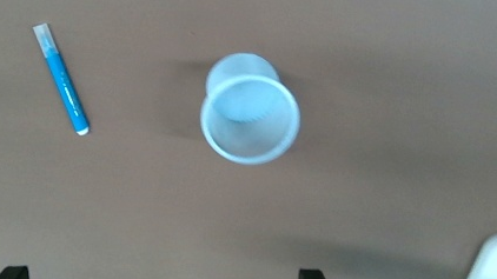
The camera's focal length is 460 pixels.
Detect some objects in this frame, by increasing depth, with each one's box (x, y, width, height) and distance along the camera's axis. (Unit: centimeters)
- blue marker: [33, 24, 57, 111], 50.5 cm
- light blue plastic cup: [200, 53, 100, 112], 52.4 cm

